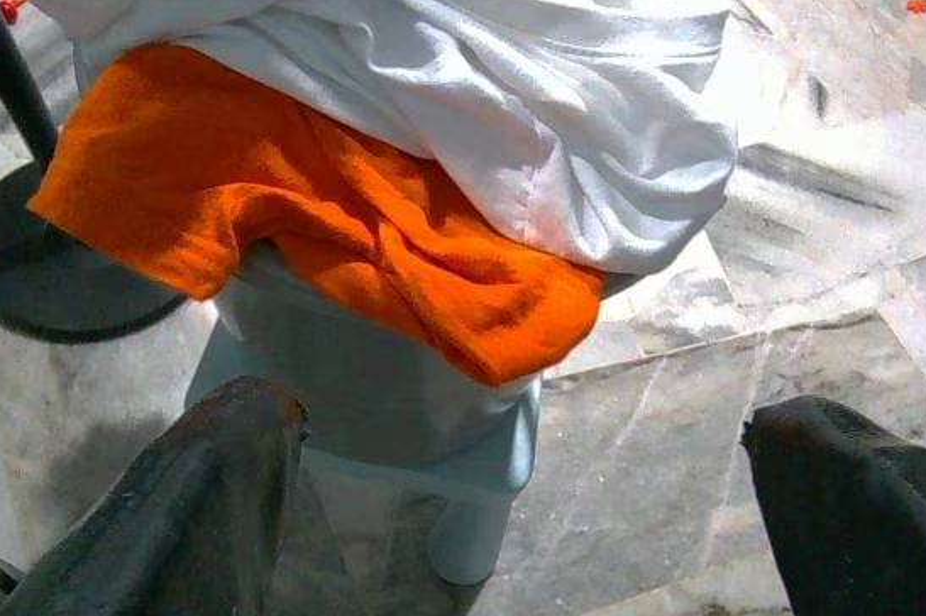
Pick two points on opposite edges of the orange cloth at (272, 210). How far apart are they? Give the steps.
Actual size ≈ 20.3 cm
Edges: (72, 117), (569, 348)
Size in the image = √((569 - 72)² + (348 - 117)²) = 548 px
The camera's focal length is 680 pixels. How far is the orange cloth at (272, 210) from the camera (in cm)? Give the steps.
Distance from the camera = focal length × actual size / size in the image = 680 × 20.3 / 548 = 25.2 cm
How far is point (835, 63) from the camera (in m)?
1.336
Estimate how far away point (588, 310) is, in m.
0.282
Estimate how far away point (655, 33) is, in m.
0.253
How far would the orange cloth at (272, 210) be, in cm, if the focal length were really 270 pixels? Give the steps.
Distance from the camera = focal length × actual size / size in the image = 270 × 20.3 / 548 = 10.0 cm
